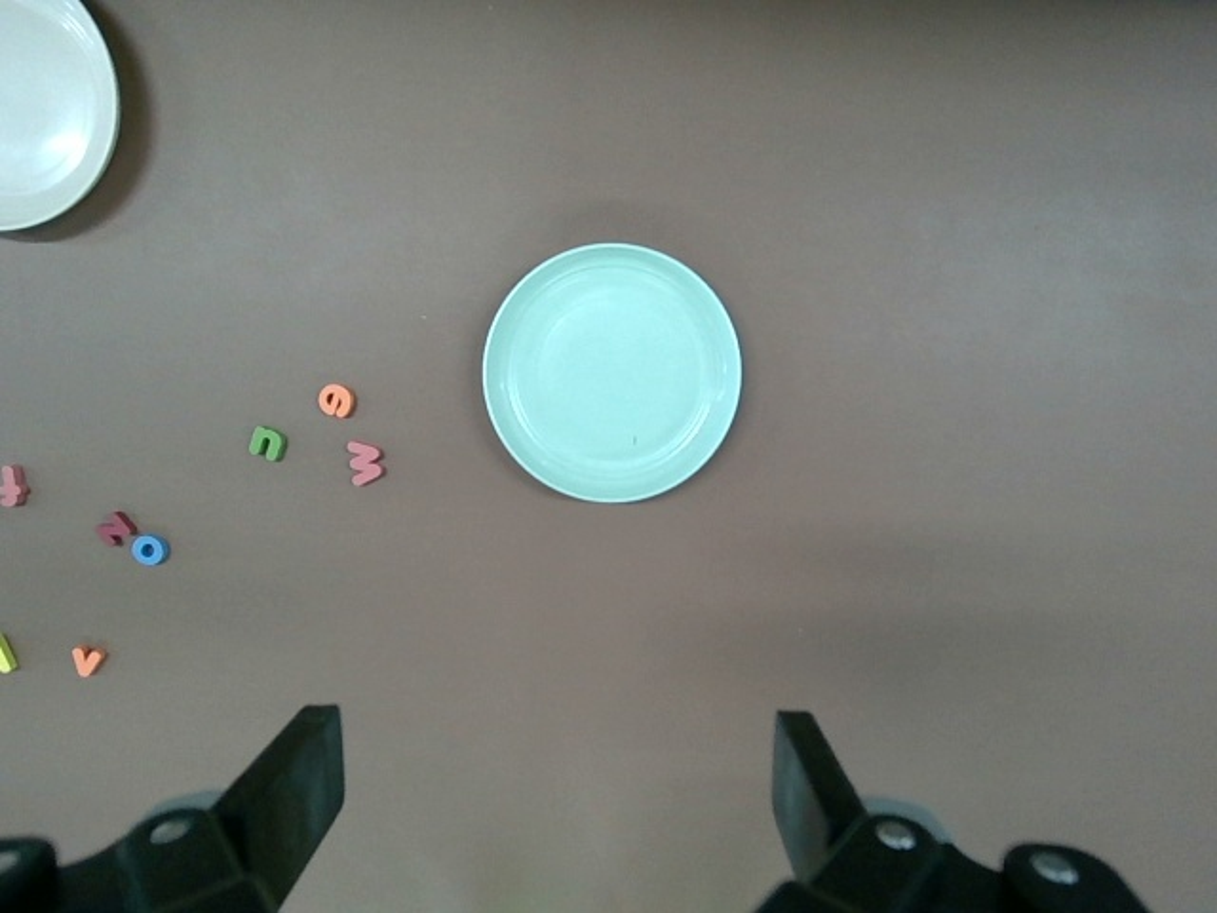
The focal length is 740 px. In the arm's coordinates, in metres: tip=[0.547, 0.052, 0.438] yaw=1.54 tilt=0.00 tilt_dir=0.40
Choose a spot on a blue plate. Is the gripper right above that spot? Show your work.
Blue plate: at (611, 366)
Spot straight below the gripper: (593, 469)
Error right in the picture ~ 0.015 m
Error up in the picture ~ 0.083 m
Picture right, in the arm's axes = (cos(yaw), sin(yaw)) = (cos(1.54), sin(1.54)) = (0.031, 1.000)
Picture up, in the arm's axes = (-sin(yaw), cos(yaw)) = (-1.000, 0.031)
Move = error right * picture right + error up * picture up = 0.015 * (0.031, 1.000) + 0.083 * (-1.000, 0.031) = (-0.083, 0.018) m
Goal = tip + move = (0.547, 0.052) + (-0.083, 0.018) = (0.464, 0.070) m
Length of the move = sqrt((-0.083)**2 + 0.018**2) = 0.085 m
Lined up (within 0.02 m)? 0.085 >= 0.02, so no
